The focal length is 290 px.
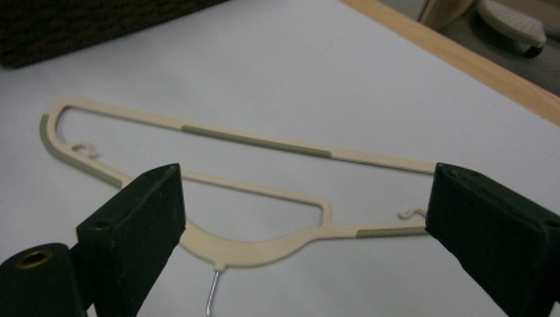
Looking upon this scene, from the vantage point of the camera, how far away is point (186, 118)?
0.293m

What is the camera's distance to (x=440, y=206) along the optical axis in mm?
90

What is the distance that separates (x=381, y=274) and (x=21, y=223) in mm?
277

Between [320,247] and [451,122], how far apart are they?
0.211 m

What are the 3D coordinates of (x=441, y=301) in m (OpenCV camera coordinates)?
(0.117, 0.104, 0.206)

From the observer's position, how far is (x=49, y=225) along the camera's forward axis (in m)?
0.220

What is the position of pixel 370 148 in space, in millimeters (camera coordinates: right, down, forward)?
(90, -9, 285)

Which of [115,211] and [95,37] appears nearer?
[115,211]

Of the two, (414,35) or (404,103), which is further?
(414,35)

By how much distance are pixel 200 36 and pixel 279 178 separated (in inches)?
9.38

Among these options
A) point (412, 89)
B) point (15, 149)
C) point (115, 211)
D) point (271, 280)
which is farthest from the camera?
point (412, 89)

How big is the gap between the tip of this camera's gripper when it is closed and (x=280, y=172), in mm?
150

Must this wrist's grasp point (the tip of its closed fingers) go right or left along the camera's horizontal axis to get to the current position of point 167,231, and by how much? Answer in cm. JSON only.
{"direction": "left", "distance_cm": 4.1}

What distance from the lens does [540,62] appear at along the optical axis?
1.432m

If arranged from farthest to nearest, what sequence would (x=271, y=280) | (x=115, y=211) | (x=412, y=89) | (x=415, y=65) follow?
(x=415, y=65) → (x=412, y=89) → (x=271, y=280) → (x=115, y=211)

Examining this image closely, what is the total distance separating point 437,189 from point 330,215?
153 millimetres

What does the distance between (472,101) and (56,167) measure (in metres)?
0.438

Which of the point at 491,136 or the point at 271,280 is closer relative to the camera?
the point at 271,280

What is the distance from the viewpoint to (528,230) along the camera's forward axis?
63mm

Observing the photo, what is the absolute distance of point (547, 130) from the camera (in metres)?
0.316

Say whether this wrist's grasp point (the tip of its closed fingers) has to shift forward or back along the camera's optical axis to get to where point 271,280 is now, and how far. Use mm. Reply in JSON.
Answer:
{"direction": "forward", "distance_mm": 95}

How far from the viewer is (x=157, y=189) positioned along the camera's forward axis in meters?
0.078

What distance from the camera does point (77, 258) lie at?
6.1cm

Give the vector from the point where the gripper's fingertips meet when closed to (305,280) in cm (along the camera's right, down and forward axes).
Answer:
(1.0, 8.3, 9.6)

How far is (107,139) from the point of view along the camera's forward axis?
10.65 inches

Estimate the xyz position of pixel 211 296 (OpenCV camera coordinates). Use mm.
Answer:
(-47, 96, 198)

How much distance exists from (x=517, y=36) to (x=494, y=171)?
1.626 meters
